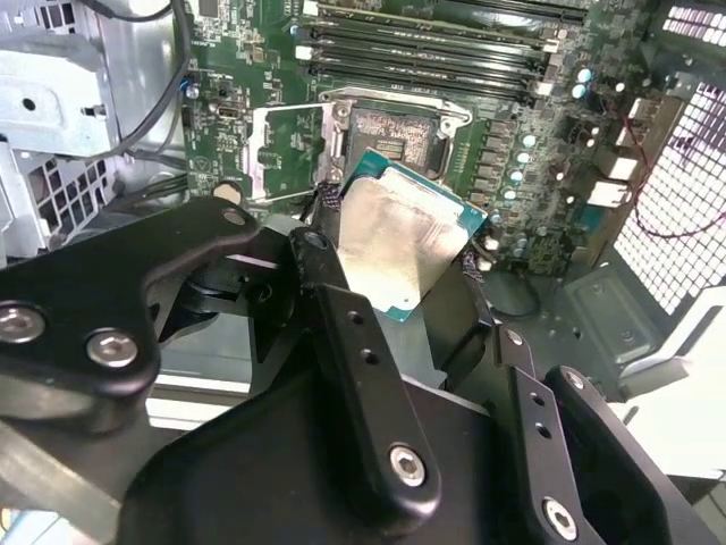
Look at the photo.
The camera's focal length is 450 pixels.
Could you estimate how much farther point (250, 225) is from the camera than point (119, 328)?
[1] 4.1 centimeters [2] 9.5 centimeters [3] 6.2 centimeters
1
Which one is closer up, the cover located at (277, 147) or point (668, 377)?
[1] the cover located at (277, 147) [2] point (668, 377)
2
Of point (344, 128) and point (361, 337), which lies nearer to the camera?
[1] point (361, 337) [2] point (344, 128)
1
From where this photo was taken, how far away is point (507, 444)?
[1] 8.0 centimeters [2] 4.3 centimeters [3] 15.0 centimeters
1
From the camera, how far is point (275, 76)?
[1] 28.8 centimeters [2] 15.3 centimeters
1
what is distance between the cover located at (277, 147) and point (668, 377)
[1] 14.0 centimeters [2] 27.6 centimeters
2
